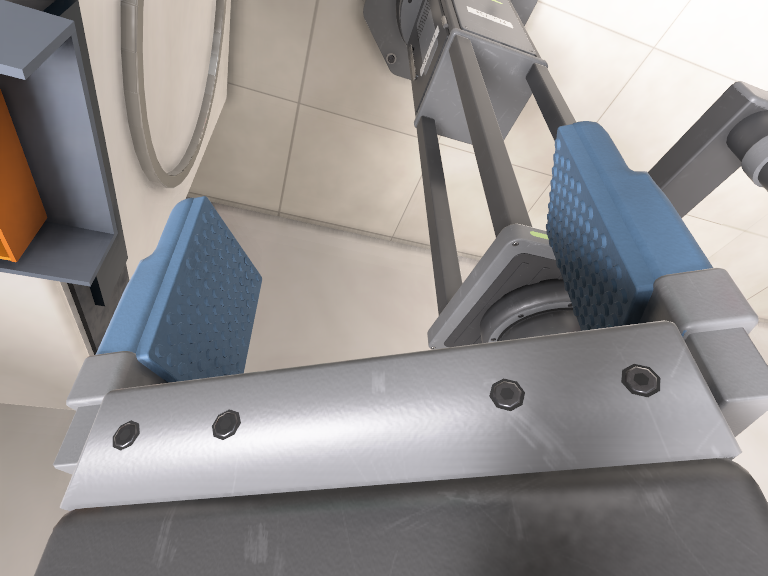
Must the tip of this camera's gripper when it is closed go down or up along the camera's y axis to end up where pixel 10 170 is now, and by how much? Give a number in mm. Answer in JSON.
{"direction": "up", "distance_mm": 53}

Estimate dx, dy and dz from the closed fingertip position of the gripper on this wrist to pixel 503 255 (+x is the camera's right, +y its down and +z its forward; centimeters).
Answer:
(10.3, -0.6, 24.7)

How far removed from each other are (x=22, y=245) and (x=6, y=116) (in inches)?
3.51

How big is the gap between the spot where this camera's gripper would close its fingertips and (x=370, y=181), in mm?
1339

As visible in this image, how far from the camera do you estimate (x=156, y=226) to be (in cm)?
74.5

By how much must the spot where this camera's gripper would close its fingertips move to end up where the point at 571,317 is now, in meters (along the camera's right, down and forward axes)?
(0.167, 0.048, 0.259)

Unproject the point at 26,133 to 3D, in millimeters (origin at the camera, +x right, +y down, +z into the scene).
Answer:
(-230, -99, 279)

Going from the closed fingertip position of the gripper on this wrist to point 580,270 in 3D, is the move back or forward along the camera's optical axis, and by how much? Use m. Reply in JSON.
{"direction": "back", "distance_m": 0.023}

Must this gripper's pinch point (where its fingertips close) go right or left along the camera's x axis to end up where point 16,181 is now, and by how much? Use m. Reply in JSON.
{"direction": "left", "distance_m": 0.242}

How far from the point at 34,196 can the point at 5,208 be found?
0.110 feet

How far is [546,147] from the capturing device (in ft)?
4.395

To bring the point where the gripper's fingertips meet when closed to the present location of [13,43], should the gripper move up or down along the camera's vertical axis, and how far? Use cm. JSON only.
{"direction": "up", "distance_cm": 9.5}

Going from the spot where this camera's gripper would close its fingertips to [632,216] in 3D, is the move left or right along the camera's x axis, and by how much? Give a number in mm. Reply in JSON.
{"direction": "right", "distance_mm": 48}

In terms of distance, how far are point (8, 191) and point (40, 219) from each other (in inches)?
1.84

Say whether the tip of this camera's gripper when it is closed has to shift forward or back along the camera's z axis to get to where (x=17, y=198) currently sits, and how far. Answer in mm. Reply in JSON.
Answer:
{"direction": "forward", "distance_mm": 161}

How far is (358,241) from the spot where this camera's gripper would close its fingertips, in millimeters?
1470

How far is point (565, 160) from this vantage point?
0.338 feet

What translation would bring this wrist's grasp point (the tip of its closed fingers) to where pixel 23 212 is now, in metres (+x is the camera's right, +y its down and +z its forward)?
(-0.249, -0.030, 0.171)

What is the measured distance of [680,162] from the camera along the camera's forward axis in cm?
33.8

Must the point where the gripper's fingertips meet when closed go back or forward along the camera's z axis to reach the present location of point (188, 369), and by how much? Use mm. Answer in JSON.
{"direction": "back", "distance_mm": 27}
